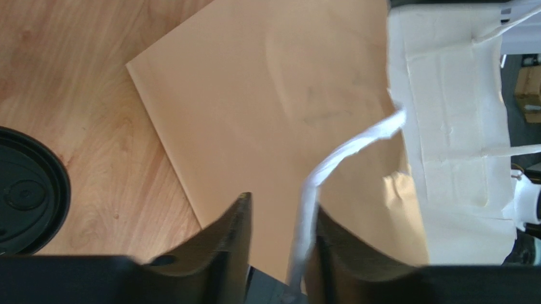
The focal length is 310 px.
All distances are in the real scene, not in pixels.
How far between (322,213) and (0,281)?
0.313 feet

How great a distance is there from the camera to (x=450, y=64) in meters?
0.181

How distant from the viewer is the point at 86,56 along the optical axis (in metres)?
0.293

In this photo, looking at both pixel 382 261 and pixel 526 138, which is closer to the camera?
pixel 382 261

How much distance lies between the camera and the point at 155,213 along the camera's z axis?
0.336m

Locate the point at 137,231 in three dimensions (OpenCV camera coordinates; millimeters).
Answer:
(-138, 83, 326)

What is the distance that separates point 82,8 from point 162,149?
147mm

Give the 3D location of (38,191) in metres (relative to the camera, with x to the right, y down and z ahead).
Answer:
(-0.143, 0.024, 0.194)

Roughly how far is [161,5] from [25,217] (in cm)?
24.0

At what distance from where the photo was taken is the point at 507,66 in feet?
9.716

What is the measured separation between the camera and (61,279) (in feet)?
0.104

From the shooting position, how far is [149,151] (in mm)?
330

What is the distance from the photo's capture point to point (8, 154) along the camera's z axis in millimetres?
183

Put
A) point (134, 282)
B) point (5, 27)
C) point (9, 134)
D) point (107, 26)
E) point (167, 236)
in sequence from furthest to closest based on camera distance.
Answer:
point (167, 236) > point (107, 26) > point (5, 27) > point (9, 134) > point (134, 282)

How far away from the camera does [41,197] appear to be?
195 mm

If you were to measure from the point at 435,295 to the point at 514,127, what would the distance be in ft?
12.966

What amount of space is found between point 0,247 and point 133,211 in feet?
0.464

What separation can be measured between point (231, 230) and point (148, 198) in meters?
0.263

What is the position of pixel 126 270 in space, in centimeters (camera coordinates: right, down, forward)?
(-1.5, 1.2, 3.3)

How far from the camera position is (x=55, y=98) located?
281mm

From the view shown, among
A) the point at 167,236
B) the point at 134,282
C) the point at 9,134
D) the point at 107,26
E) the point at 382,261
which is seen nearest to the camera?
the point at 134,282

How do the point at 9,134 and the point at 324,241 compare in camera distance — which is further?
the point at 9,134

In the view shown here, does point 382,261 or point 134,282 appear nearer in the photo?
point 134,282
